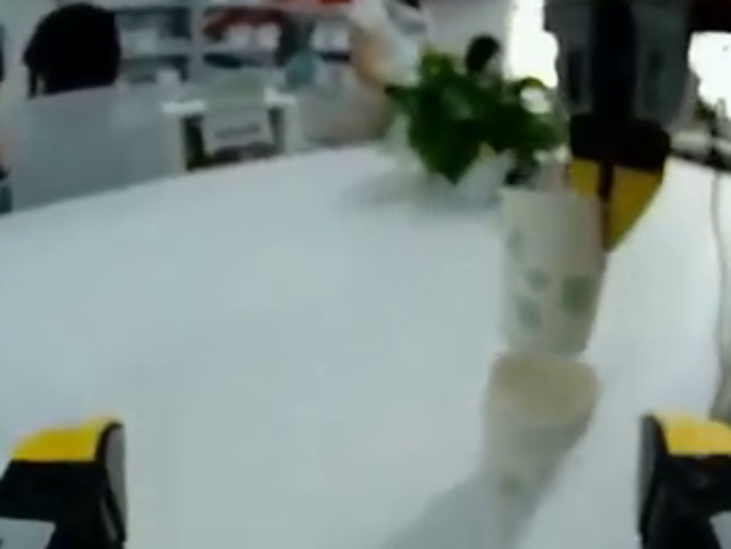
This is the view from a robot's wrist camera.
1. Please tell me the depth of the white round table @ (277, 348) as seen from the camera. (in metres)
0.471
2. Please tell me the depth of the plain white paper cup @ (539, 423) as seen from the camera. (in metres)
0.240
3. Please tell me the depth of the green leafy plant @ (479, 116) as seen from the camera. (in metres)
0.780
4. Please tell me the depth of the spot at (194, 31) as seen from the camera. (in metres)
4.437
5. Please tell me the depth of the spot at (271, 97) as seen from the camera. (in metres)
3.001
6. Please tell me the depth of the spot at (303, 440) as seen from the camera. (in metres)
0.357
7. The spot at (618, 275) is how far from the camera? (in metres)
0.632
